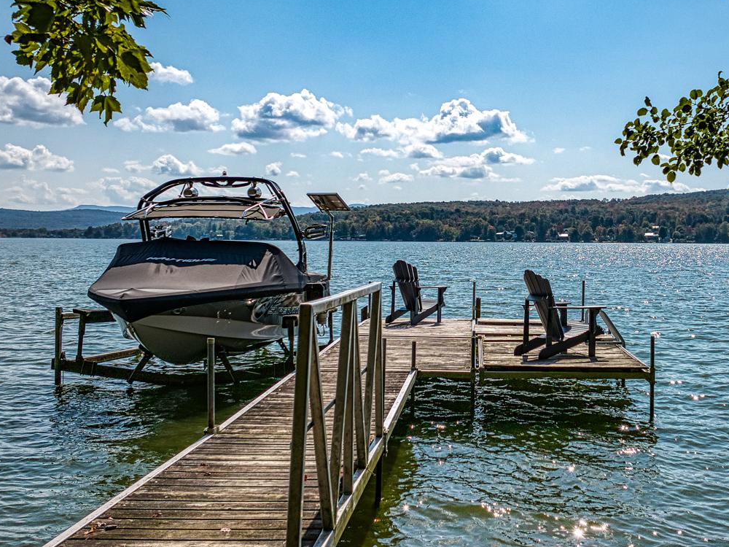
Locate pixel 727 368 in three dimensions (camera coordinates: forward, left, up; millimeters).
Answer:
(18210, -9483, -2514)

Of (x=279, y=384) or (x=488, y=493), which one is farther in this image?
(x=279, y=384)

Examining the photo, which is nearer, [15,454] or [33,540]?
[33,540]

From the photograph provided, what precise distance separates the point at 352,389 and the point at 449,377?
652cm

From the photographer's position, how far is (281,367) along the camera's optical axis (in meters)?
19.0

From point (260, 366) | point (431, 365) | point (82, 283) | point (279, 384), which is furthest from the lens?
point (82, 283)

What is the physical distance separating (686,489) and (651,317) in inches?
909

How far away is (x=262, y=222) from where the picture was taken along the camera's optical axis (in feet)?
55.2

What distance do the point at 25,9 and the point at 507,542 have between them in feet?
22.7

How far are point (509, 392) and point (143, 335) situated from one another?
23.3ft

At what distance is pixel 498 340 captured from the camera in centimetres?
1609

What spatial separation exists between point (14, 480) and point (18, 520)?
1.64 m

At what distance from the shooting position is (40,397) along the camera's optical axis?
53.5 feet

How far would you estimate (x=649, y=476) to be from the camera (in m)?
9.90

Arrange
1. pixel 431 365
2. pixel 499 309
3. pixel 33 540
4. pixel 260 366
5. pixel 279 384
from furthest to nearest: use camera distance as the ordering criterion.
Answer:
pixel 499 309
pixel 260 366
pixel 431 365
pixel 279 384
pixel 33 540

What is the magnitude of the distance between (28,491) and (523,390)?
8.90 metres

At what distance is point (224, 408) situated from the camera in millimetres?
14754

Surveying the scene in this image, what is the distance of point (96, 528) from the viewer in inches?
246

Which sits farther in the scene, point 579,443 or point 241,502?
point 579,443

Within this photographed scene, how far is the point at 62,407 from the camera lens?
15.4 metres

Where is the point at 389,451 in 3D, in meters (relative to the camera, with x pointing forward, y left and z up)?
(11.62, -0.44, -2.76)

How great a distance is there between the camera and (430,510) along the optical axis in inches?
354

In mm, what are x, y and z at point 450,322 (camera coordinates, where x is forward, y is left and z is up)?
(19511, -2345, -1287)
